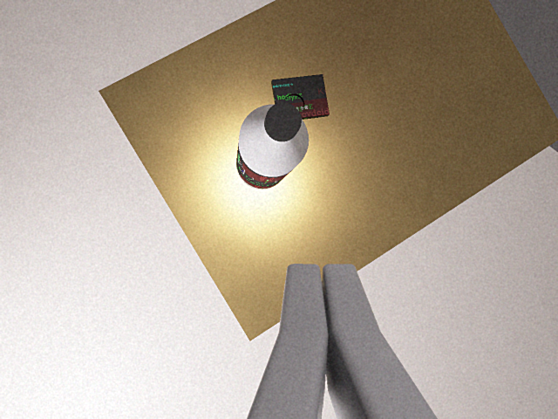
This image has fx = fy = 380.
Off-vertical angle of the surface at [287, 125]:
90 degrees
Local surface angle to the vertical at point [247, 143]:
27 degrees
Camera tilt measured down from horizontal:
82 degrees
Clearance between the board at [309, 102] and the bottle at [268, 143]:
2.8 centimeters
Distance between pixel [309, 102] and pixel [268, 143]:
21.3 centimeters
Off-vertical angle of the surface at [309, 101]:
90 degrees
